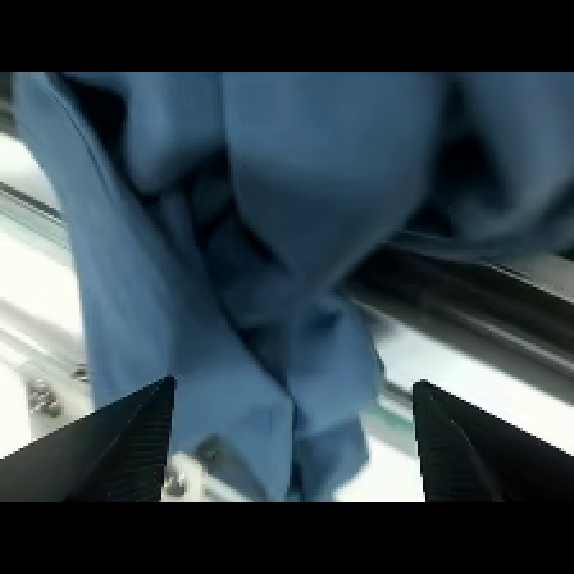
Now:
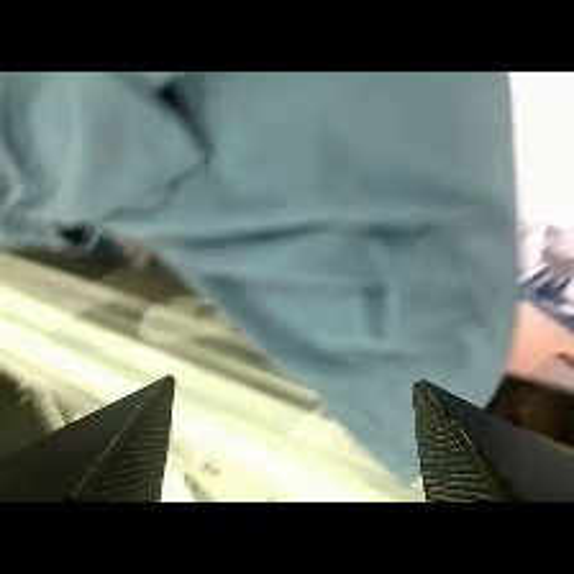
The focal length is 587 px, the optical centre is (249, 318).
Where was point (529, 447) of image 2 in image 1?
on the gripper
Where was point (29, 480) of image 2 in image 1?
on the gripper
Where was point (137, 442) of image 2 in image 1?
on the gripper
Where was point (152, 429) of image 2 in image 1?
on the gripper
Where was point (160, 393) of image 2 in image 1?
on the gripper
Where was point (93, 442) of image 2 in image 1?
on the gripper
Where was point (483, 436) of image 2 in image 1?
on the gripper
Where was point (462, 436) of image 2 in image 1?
on the gripper
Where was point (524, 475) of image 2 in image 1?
on the gripper
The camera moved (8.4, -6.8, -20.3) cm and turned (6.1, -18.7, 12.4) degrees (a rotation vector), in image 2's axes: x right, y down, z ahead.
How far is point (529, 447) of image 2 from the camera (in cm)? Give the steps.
Match in image 1: it moves with the camera, so can't triangulate
Depth by eye ≈ 12.4 cm
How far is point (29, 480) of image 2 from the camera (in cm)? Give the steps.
Match in image 1: it moves with the camera, so can't triangulate
Depth by eye ≈ 10.8 cm
